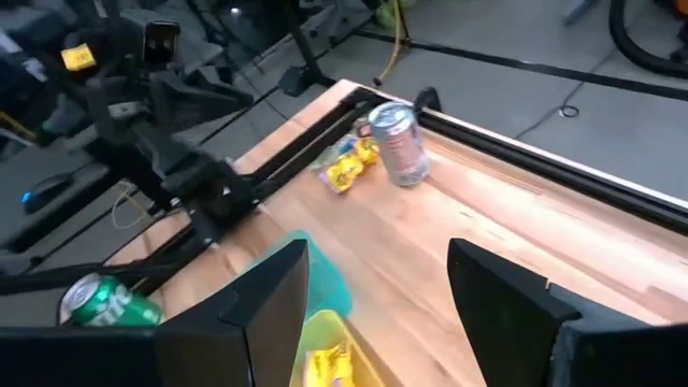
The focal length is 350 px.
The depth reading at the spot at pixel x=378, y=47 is 2.83 m.
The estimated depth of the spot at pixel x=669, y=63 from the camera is 1.60 m.
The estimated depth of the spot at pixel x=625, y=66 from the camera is 1.74 m.
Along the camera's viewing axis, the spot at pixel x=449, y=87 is 2.14 m out.
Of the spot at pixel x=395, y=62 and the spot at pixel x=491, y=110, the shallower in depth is the spot at pixel x=491, y=110.
